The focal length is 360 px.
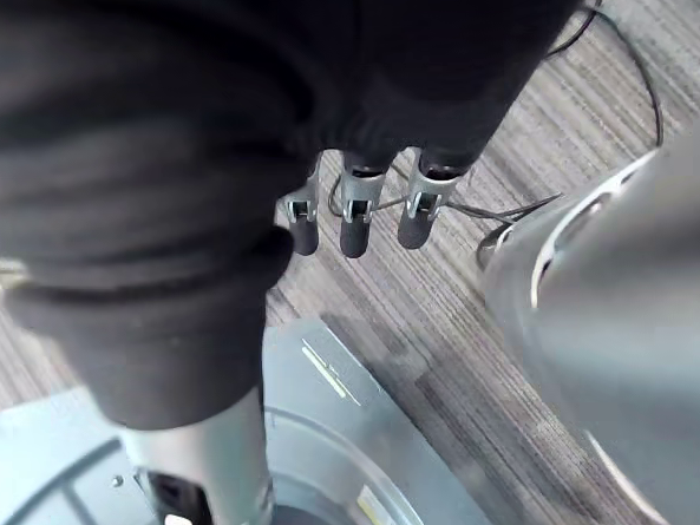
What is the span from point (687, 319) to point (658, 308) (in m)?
0.011

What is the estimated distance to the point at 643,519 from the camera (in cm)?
50.1

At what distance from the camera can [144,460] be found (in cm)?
6.1

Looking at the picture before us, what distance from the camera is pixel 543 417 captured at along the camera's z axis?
54.3 centimetres

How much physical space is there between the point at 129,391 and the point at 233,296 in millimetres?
23

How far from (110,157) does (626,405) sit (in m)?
0.190

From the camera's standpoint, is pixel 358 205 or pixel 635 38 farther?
pixel 635 38

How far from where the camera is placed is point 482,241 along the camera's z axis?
56.7 centimetres

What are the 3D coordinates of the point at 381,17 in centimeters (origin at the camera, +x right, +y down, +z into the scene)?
(0.5, -3.7, 5.6)

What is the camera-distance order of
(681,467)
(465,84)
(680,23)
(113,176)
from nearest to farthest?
(113,176)
(465,84)
(681,467)
(680,23)

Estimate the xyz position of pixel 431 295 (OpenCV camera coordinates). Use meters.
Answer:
(0.137, 0.057, 0.596)

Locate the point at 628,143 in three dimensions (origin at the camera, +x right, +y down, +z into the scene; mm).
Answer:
(381, -162, 499)

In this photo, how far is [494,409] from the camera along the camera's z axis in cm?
56.7

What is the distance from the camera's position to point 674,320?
4.89 inches

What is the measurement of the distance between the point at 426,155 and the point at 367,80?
6.0 centimetres

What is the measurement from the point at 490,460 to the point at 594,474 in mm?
147

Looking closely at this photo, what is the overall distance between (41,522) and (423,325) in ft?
1.679

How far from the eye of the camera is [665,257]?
0.135 m

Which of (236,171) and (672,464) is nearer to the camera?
(236,171)

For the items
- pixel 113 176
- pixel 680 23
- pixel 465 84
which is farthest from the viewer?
pixel 680 23

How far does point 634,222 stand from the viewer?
0.521ft

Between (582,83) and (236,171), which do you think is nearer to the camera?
(236,171)

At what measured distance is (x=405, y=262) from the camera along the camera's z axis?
1.998 feet
